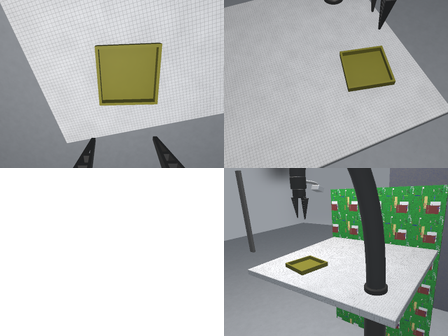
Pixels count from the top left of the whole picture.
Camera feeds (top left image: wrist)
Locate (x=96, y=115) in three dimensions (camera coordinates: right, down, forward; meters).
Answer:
(-0.045, 0.095, 0.433)

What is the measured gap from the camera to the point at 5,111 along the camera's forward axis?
137.8 cm

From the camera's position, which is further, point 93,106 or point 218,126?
point 218,126

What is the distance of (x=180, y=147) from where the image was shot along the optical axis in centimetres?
148.2

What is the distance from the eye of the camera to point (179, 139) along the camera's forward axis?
1445 mm

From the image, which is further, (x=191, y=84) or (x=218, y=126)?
(x=218, y=126)

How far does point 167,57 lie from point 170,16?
0.308 feet

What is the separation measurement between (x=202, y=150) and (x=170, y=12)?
163.3cm

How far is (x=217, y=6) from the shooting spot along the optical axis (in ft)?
1.052

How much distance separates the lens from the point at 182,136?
142.9 centimetres

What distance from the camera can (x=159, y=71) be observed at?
35.6cm

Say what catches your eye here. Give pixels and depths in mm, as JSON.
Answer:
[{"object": "tray", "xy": [128, 73], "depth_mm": 380}]

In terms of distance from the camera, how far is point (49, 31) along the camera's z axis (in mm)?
349

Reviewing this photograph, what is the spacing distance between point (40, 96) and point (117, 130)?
1.084m

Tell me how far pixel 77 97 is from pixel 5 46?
3.636ft

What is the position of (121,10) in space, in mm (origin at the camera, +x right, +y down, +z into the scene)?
(22, -167, 328)

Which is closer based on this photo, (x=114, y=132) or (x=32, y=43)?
(x=32, y=43)

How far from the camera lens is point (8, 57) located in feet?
3.894
